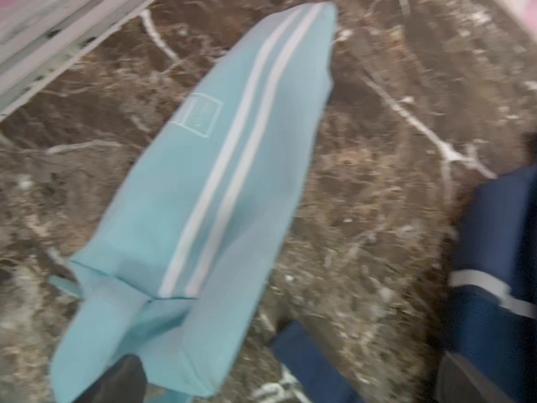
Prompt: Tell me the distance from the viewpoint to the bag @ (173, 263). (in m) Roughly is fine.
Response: approx. 0.17 metres

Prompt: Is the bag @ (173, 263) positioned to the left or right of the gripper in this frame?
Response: left

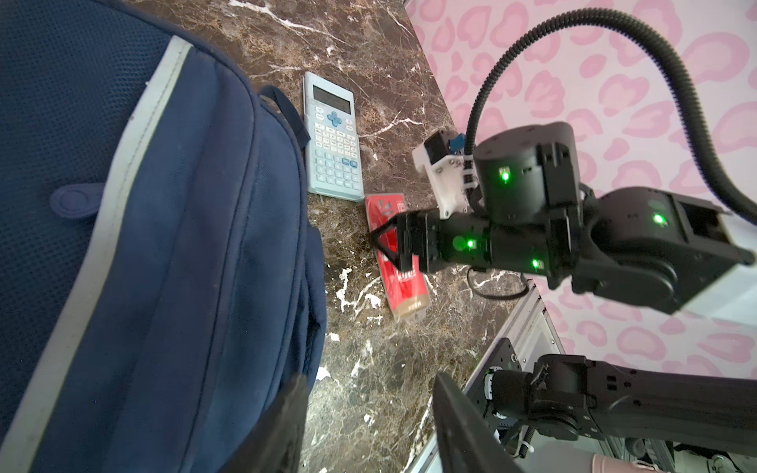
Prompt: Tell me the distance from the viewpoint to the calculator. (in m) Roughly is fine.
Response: approx. 0.35 metres

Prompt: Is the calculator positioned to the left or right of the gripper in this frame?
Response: left

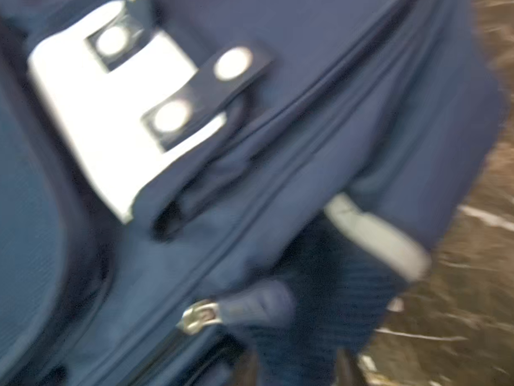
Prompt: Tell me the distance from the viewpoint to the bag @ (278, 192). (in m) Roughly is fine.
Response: approx. 0.11 metres

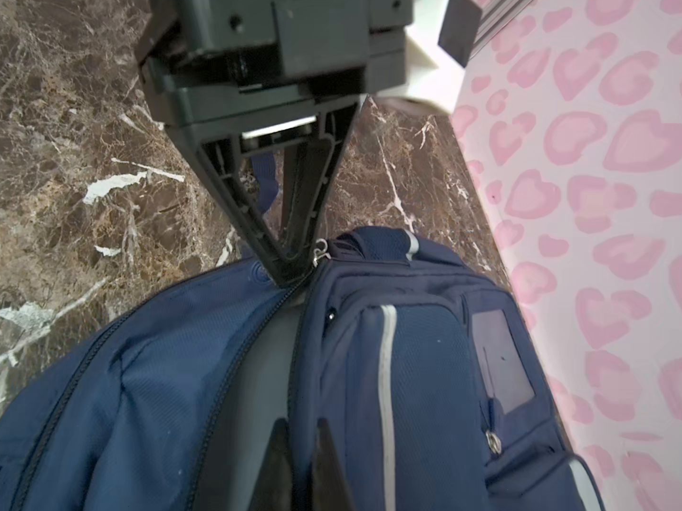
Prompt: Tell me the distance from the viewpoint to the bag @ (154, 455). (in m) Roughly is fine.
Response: approx. 0.13 metres

